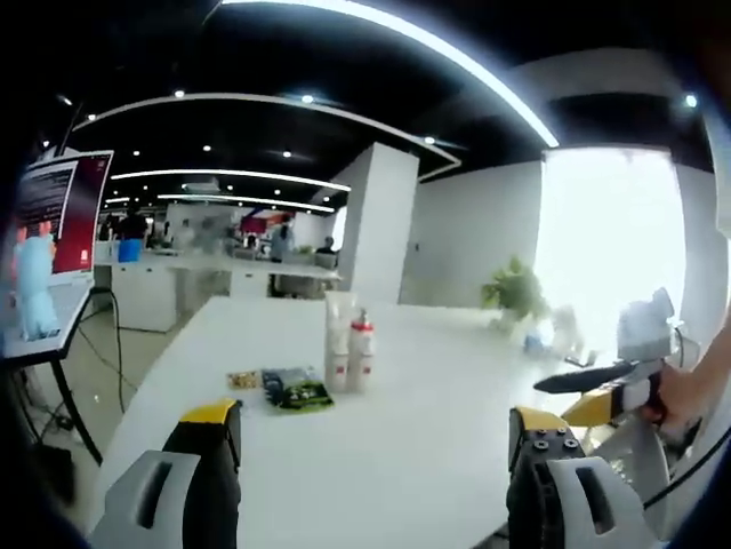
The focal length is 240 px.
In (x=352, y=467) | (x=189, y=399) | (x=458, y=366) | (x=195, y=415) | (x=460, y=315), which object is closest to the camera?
(x=195, y=415)

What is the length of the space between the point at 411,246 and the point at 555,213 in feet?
7.764

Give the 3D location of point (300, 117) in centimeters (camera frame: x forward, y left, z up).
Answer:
(237.3, 98.1, 235.4)

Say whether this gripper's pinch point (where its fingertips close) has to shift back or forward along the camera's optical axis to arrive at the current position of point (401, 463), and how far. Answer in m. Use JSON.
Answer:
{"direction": "forward", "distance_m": 0.147}

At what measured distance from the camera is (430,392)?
47.7 centimetres

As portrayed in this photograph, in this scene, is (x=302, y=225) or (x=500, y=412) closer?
(x=500, y=412)

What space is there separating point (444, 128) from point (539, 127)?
48.48 inches

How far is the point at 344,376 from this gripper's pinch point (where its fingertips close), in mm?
325

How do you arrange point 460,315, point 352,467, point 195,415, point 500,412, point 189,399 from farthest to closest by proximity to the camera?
point 460,315, point 500,412, point 189,399, point 352,467, point 195,415

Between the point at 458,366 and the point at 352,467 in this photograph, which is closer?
the point at 352,467

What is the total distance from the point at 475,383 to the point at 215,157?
16.625 feet

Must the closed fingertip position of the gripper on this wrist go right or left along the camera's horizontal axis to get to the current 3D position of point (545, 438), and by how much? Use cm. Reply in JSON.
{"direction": "right", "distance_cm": 7.2}

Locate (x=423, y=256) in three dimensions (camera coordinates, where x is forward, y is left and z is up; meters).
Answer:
(3.625, -0.713, 0.643)

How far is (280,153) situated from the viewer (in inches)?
133.42

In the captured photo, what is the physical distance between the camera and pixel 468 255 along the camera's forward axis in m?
2.903

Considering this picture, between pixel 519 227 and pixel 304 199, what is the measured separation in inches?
191.45

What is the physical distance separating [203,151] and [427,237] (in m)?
4.276

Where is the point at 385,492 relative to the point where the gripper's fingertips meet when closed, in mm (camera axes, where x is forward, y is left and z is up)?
(95, -13, -178)

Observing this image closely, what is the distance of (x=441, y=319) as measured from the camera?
1.201 m

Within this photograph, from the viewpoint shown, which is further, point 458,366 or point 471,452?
point 458,366

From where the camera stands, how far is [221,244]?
426.1 centimetres

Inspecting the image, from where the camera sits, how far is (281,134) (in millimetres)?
2773

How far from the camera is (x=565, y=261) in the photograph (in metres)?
1.854

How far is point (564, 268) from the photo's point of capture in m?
1.865

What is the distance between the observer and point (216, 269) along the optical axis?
82.25 inches

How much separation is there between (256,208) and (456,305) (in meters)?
4.823

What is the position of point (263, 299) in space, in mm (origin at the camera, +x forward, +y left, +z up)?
(1059, 536, -1)
